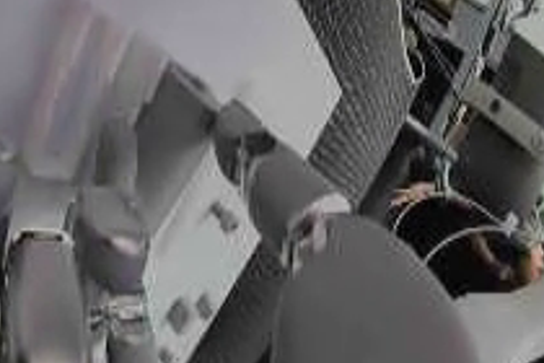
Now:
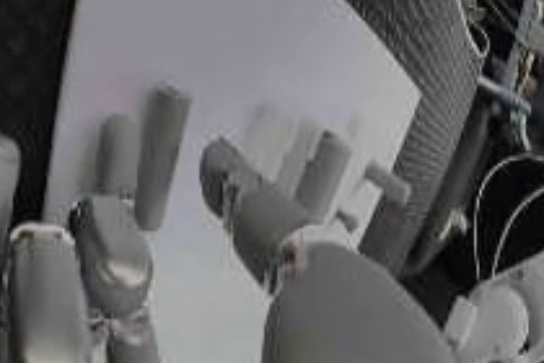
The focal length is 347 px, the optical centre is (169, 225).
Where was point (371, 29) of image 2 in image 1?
out of view
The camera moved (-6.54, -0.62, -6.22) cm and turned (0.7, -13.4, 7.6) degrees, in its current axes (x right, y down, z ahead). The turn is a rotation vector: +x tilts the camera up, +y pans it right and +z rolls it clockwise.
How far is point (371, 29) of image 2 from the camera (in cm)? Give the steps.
Same point in image 1: out of view, so can't triangulate
Depth ≈ 21.4 cm
